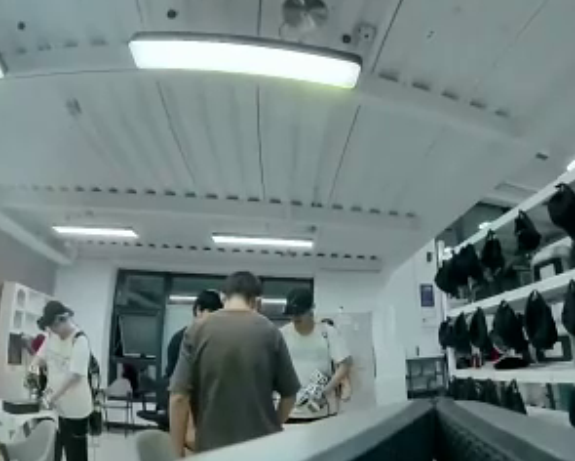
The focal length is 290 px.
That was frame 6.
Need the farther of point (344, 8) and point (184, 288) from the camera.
point (184, 288)

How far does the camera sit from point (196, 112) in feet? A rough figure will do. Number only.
8

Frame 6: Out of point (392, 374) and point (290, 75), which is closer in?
point (290, 75)

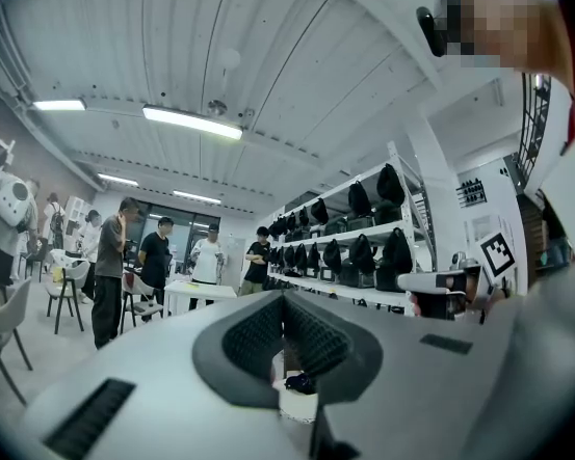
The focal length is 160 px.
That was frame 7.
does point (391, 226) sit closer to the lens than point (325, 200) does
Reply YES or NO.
YES.

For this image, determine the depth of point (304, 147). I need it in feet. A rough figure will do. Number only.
7

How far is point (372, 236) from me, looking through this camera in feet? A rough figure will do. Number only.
3

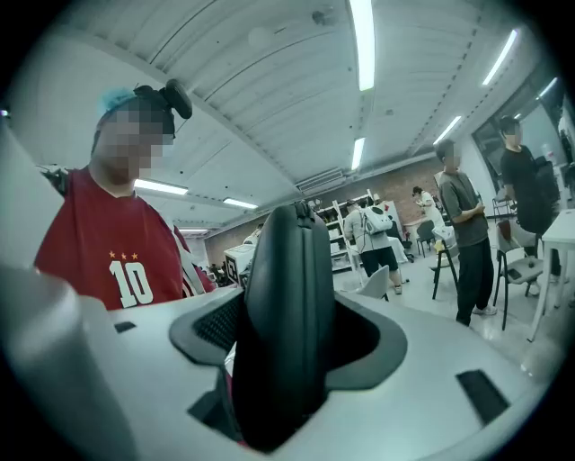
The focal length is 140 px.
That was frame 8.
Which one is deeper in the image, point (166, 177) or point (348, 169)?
point (348, 169)

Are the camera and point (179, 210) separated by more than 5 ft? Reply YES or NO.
YES.

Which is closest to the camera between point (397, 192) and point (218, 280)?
point (397, 192)

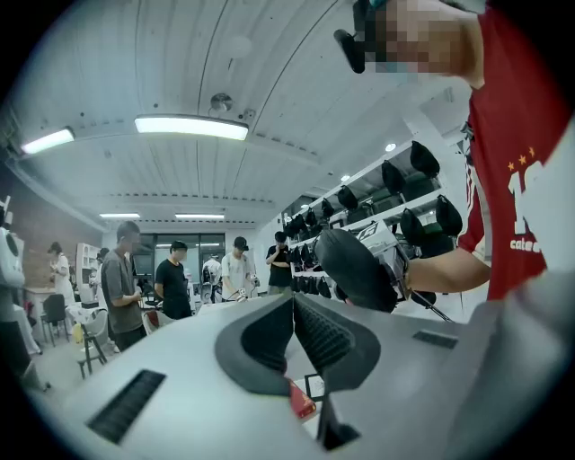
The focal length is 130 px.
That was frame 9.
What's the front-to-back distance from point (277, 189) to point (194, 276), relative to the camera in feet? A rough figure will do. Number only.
2

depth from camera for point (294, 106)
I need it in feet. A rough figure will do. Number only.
4

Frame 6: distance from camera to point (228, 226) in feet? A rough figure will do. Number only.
14

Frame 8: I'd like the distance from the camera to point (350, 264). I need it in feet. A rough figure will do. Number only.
11

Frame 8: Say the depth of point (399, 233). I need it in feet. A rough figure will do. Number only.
10

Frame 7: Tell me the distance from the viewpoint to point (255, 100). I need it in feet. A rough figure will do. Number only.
5

